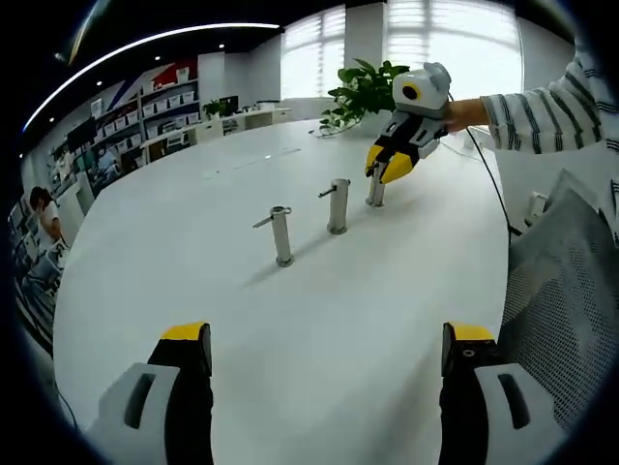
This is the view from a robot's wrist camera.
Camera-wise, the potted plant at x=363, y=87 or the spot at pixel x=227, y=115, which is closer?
the potted plant at x=363, y=87
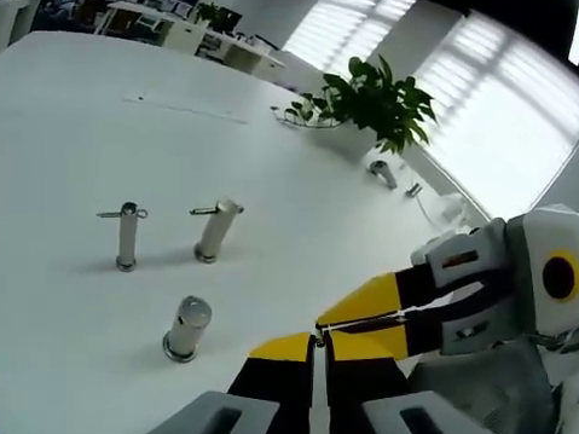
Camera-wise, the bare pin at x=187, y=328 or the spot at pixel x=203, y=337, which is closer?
the bare pin at x=187, y=328
